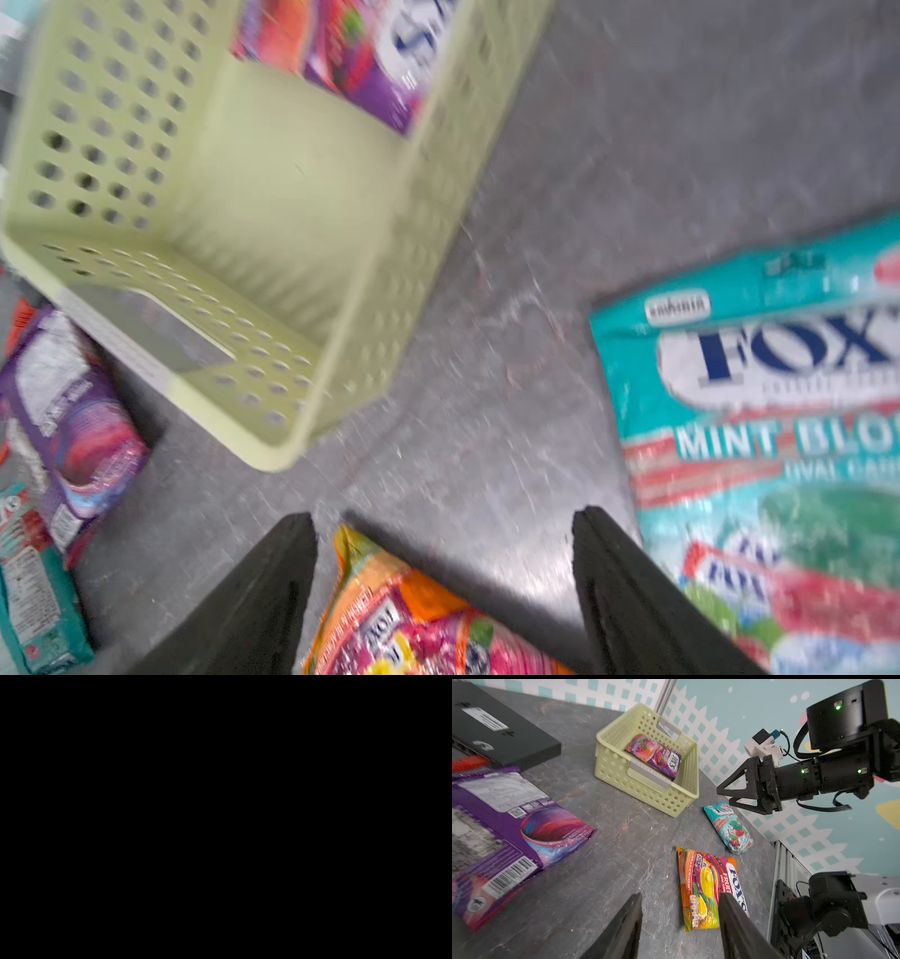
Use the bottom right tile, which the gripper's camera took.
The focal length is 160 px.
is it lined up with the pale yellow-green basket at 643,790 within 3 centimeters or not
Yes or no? No.
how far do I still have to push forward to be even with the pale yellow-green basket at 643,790 23.7 centimeters.
